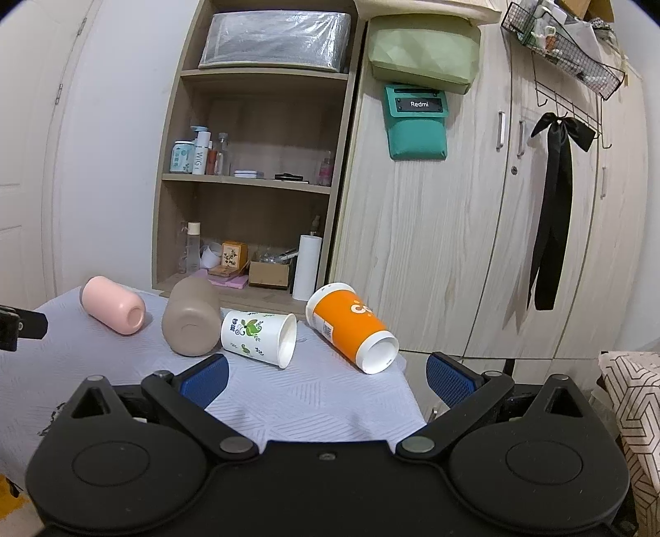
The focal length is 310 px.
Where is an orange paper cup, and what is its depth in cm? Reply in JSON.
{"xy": [335, 310], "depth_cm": 42.9}
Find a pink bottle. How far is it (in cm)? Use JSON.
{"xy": [120, 308], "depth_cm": 33.7}
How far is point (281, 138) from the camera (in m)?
0.936
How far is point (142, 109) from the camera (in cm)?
94.2
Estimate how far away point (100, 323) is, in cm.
36.3
